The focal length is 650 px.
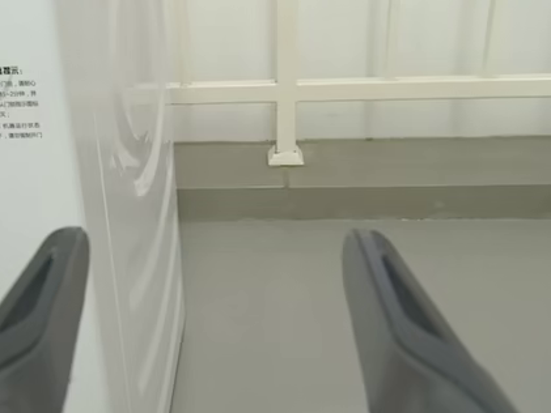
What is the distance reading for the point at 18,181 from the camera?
379 mm

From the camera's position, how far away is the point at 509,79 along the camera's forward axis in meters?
1.176

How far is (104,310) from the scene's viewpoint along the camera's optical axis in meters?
0.435

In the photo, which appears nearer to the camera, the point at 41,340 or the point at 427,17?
the point at 41,340

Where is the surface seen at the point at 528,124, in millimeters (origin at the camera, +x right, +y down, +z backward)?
(496, -166, -1337)

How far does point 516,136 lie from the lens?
1336mm

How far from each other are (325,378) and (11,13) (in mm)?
606

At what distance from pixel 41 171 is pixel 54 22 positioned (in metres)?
0.092

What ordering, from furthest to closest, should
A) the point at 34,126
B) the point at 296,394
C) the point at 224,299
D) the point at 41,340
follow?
1. the point at 224,299
2. the point at 296,394
3. the point at 34,126
4. the point at 41,340

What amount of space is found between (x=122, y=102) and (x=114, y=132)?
3.8 cm

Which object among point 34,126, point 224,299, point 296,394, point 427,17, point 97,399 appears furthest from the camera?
point 427,17

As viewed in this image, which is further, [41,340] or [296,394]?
[296,394]

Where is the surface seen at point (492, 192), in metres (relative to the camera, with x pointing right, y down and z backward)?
(0.369, -0.027, -1.167)

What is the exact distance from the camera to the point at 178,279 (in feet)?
2.595

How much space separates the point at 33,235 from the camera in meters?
0.395

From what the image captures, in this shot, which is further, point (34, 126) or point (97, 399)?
point (97, 399)

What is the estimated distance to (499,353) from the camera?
33.90 inches

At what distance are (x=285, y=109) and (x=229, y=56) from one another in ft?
0.476

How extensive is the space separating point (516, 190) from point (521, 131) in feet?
0.751

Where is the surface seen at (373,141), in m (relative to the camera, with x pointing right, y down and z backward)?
(0.195, -0.133, -1.332)

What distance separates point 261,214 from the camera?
1.158m

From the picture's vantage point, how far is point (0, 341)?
7.8cm

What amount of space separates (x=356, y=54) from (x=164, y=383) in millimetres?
757
